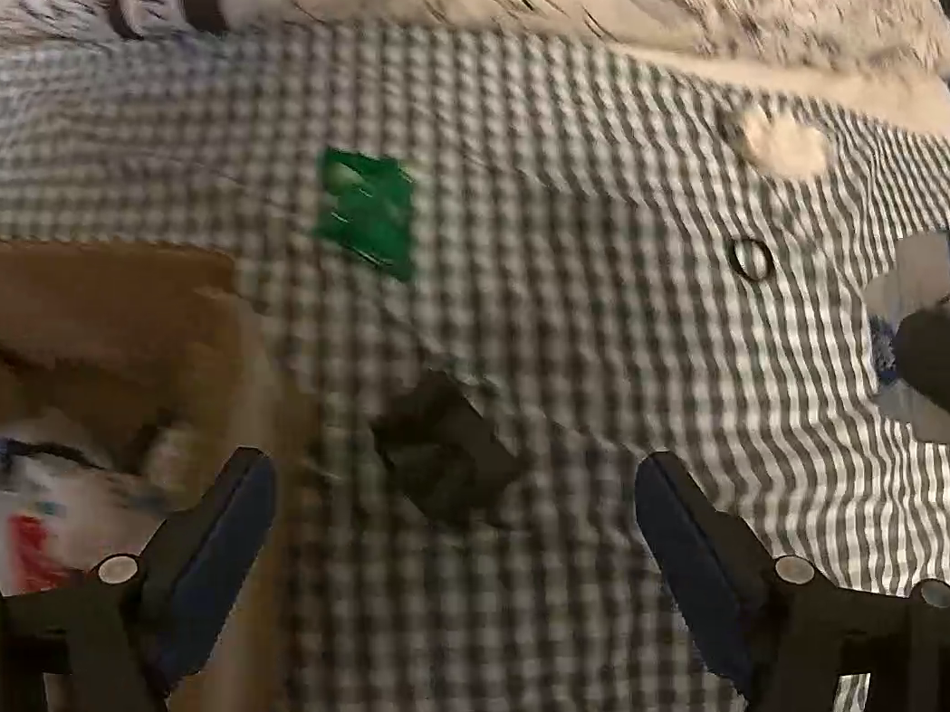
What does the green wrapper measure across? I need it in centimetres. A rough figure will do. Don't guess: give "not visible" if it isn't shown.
Close to 6 cm.
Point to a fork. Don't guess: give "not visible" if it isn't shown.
not visible
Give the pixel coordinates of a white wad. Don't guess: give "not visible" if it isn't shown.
(784, 142)
